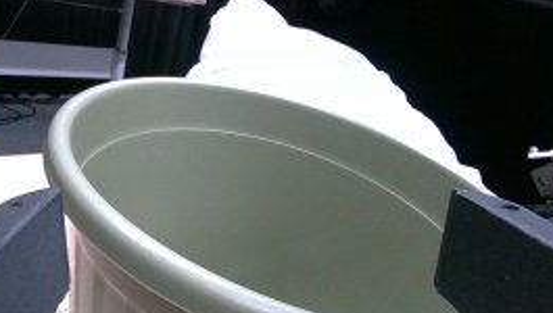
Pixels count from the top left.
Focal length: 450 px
How far does the spot at pixel (x=151, y=199) sit from the spot at pixel (x=109, y=272)? Reply in plain English. A string stretched from the spot at pixel (x=109, y=272) to the spot at pixel (x=151, y=199) would measure 0.121 m.
So which is further, the spot at pixel (x=178, y=34) or the spot at pixel (x=215, y=199)? Reply in plain English. In this photo, of the spot at pixel (x=178, y=34) and the spot at pixel (x=215, y=199), the more distant one is the spot at pixel (x=178, y=34).
Estimate depth: the spot at pixel (x=92, y=57). Reply in plain English. Looking through the camera, the spot at pixel (x=92, y=57) is about 2.050 m away.
Range to the spot at pixel (x=414, y=243)? Reply in plain English. The depth at the spot at pixel (x=414, y=243) is 0.257 m.
